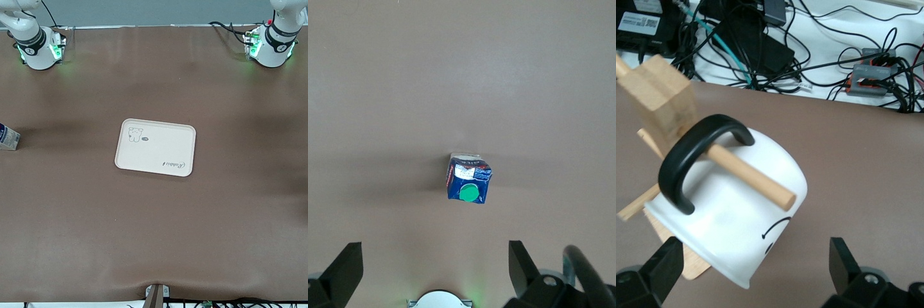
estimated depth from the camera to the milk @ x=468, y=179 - 42.9 cm
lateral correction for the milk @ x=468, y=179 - Right by 4.1 cm
